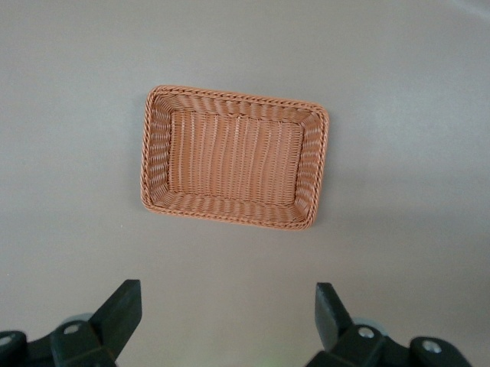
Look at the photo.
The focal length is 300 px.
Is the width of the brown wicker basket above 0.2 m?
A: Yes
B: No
A
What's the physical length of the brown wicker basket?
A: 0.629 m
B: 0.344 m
B
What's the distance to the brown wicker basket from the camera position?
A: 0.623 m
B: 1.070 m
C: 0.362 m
A
